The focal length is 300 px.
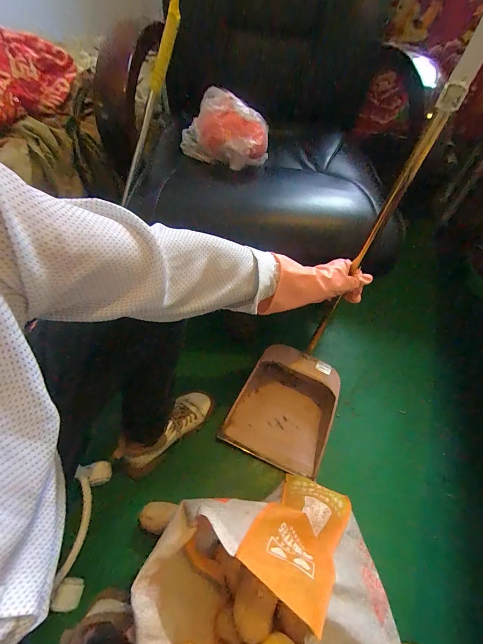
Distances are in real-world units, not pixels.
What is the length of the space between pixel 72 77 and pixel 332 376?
1052 mm

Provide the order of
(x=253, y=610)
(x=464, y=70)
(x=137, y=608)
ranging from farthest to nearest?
(x=253, y=610)
(x=137, y=608)
(x=464, y=70)

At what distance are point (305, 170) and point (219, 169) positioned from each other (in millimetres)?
204

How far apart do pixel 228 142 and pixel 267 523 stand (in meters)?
0.727

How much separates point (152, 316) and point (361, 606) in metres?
0.587

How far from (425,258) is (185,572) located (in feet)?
4.049

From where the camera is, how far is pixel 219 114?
602 mm

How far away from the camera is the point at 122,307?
0.322m

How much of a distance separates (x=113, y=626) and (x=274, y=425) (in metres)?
0.479

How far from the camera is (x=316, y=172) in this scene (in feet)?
2.285

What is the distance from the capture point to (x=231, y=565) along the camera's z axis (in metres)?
0.581

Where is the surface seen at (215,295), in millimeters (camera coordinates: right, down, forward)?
(-35, -35, 395)

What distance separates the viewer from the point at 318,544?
54.2 cm

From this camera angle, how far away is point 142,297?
0.321 metres

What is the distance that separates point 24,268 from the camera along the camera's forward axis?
223 mm

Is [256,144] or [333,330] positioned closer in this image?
[256,144]

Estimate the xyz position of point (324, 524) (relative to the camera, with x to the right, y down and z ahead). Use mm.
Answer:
(157, 386, 572)

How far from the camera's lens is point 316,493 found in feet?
2.084

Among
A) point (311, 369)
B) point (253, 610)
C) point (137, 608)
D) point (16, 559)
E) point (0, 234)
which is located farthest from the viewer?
point (311, 369)

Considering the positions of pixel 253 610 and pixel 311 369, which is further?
pixel 311 369

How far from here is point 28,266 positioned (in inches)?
8.82

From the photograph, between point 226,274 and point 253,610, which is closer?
point 226,274

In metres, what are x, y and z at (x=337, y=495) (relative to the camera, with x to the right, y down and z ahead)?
(0.210, 0.382, 0.658)
